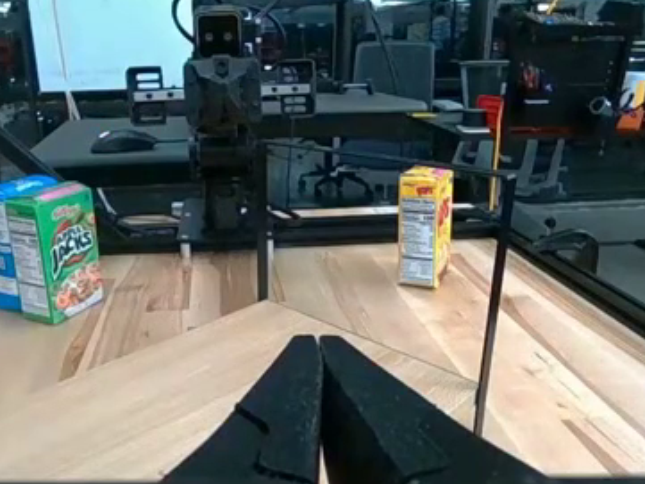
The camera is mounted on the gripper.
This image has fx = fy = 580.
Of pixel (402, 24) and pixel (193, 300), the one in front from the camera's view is pixel (193, 300).
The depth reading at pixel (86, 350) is forty-nine centimetres.
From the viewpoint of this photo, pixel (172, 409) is thirty-four centimetres away.
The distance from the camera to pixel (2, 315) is fifty-five centimetres.
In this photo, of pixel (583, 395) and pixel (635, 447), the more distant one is pixel (583, 395).
